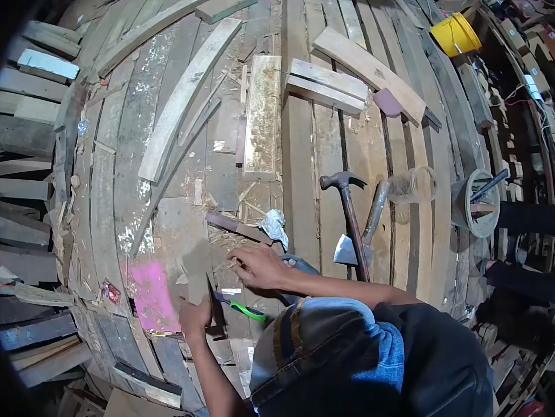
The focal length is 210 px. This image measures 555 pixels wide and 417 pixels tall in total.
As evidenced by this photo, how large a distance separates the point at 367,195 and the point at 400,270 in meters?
0.276

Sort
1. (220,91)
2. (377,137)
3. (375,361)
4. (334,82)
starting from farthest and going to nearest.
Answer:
(220,91) → (377,137) → (334,82) → (375,361)

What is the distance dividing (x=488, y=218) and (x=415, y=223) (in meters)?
0.463

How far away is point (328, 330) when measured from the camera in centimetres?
14.3

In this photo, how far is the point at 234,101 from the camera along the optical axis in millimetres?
650

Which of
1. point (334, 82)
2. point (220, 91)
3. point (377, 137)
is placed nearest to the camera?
point (334, 82)

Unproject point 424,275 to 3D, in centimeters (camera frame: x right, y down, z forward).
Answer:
(51.8, 24.6, 60.6)

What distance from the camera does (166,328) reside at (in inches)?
24.96

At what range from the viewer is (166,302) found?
0.638 m

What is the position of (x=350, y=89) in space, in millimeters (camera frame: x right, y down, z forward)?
(201, -346, 521)

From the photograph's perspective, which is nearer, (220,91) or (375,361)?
(375,361)

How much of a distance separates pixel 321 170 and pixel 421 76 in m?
0.769

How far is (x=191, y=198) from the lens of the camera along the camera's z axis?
0.647 metres

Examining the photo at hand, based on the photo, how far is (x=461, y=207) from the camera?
613 mm

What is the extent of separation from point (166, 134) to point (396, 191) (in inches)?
29.08

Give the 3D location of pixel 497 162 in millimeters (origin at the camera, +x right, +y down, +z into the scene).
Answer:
(1193, -256, 675)

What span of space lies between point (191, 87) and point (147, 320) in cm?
85.8

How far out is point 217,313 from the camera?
0.647 metres

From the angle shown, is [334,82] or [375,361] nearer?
[375,361]

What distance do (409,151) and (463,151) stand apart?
1.524 feet

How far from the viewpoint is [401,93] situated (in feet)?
1.861

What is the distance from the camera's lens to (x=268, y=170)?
2.120 ft
